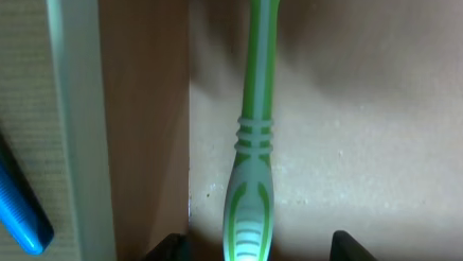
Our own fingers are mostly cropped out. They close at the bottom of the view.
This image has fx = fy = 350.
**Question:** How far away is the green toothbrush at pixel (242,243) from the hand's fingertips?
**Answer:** 0.9cm

